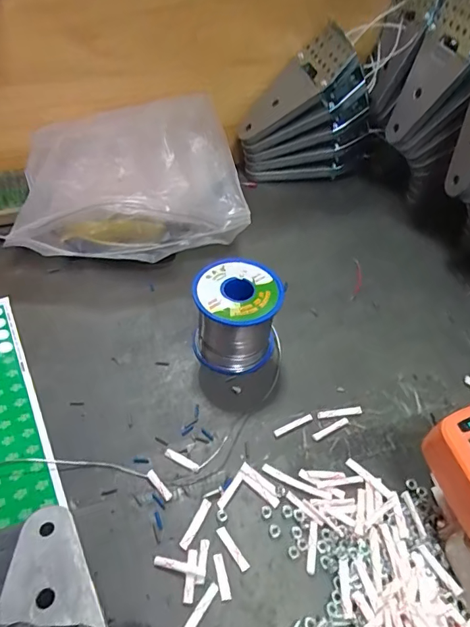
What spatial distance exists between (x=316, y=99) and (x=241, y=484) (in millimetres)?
392

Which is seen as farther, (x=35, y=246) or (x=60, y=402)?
(x=35, y=246)

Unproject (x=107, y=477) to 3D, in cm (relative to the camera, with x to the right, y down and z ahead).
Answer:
(-8.3, 10.7, 29.6)

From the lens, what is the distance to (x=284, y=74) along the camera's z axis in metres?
0.495

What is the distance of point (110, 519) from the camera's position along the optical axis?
279 mm

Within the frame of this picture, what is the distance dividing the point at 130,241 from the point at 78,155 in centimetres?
8.7

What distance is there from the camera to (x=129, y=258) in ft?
1.361

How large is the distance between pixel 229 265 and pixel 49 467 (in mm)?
188

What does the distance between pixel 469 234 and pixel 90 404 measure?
403 millimetres

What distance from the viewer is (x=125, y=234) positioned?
429 millimetres

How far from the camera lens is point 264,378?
1.165ft

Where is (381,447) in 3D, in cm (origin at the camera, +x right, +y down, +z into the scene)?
(10.4, 9.5, 32.1)

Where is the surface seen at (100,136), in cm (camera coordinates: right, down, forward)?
(-12.7, -16.7, 42.7)

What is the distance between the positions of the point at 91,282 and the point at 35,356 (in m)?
0.091

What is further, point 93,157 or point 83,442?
point 93,157

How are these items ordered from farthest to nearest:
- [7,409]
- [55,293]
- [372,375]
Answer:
[55,293]
[372,375]
[7,409]

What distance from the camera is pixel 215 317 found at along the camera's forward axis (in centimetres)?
31.3

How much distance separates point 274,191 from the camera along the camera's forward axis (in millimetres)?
544

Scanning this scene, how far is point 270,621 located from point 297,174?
1.469 ft

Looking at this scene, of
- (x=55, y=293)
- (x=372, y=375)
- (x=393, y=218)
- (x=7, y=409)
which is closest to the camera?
(x=7, y=409)

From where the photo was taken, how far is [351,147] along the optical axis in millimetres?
527

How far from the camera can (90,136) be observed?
42.2 centimetres
